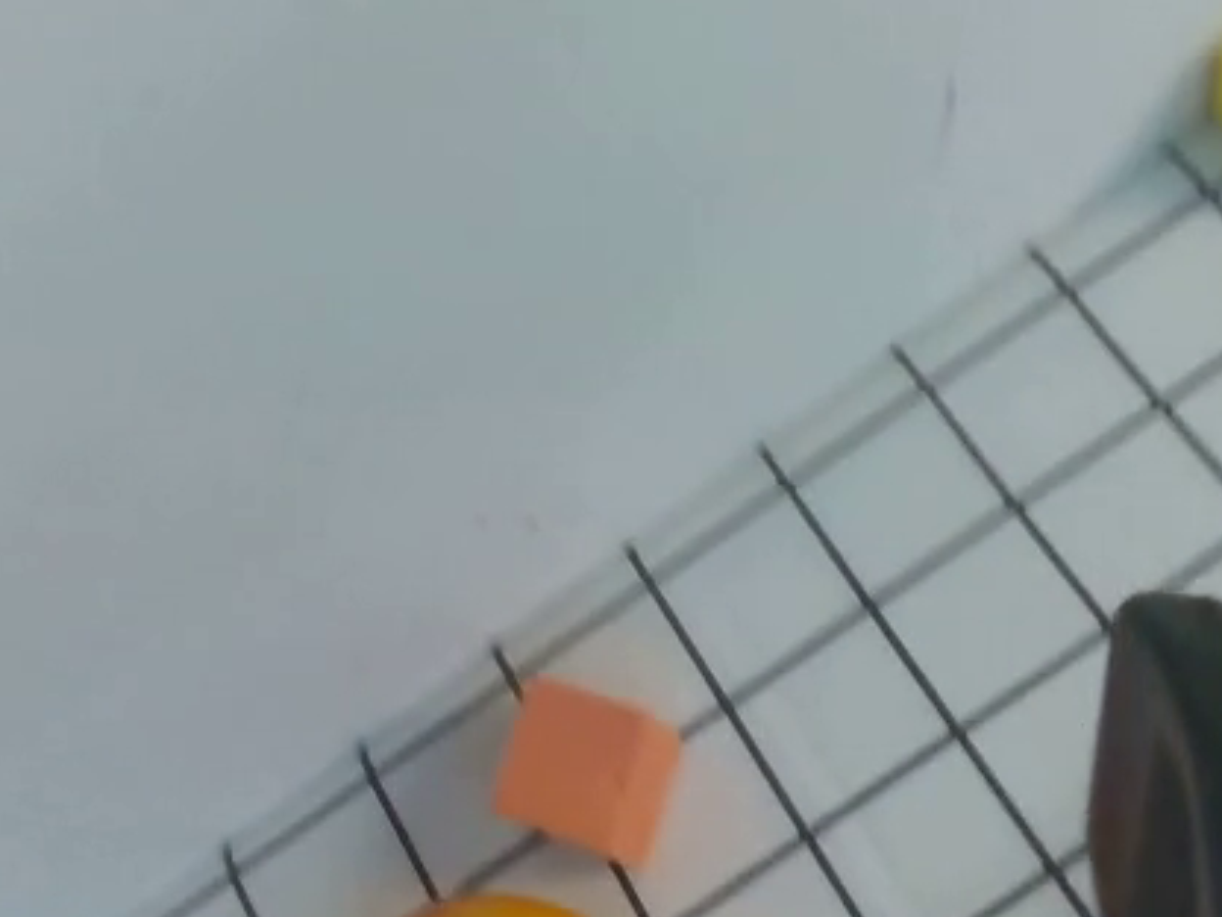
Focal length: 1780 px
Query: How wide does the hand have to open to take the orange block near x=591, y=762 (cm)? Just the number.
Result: 4.5
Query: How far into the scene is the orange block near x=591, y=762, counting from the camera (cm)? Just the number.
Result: 48.3
